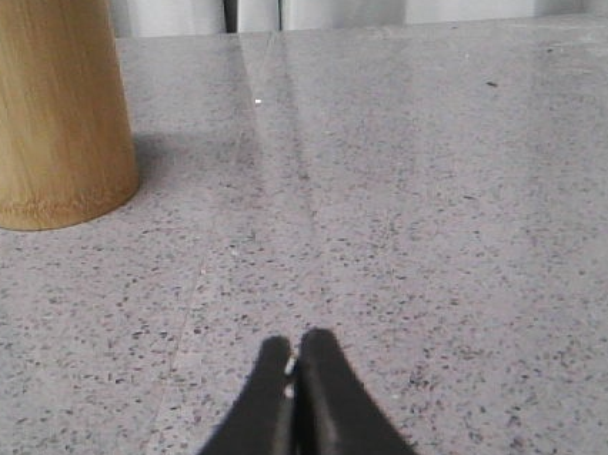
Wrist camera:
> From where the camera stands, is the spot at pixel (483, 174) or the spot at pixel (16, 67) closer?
spot at pixel (16, 67)
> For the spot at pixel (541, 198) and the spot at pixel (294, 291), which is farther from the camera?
spot at pixel (541, 198)
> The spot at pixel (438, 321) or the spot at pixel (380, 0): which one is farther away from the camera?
spot at pixel (380, 0)
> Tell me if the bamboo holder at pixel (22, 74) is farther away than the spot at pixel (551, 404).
Yes.
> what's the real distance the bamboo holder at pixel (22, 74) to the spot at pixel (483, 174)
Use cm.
22.5
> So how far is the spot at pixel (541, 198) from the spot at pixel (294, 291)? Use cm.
13.5
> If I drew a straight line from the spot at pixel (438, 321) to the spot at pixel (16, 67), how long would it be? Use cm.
20.2
